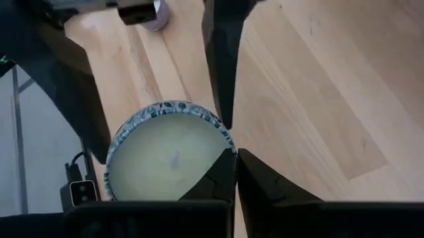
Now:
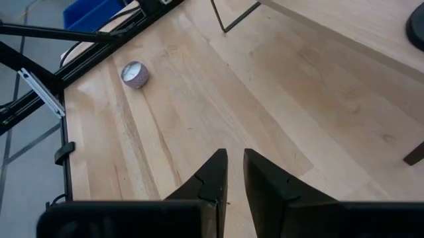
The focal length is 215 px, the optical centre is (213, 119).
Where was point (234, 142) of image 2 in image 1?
[284, 118]
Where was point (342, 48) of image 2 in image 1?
out of view
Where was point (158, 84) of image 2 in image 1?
[183, 27]
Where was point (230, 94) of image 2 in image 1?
[282, 52]
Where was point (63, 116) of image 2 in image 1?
hidden
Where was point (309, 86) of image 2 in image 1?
[399, 52]
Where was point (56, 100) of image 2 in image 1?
hidden
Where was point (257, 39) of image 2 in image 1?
out of view
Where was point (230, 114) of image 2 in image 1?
[280, 79]
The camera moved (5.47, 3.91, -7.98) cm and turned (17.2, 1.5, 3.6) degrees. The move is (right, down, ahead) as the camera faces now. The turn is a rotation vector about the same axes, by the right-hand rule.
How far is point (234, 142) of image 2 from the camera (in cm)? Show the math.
In image 1: (284, 118)
Lens distortion: small
Corrected for the turn = (284, 118) rotated by (-17.2, -1.5, -3.6) degrees = (282, 180)
Disparity in x = 282 - 234 = 48 px
Pixels from centre = 282 - 213 = 69 px
Depth = (focal length × move right - pixels from centre × move ahead) / disparity = (215 × 5.47 - 69 × (-7.98)) / 48 = (1176.05 - (-550.62)) / 48 = 1726.67 / 48 = 36.0 cm
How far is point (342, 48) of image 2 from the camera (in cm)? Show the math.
In image 1: out of view, so can't triangulate
Estimated depth ≈ 36.3 cm
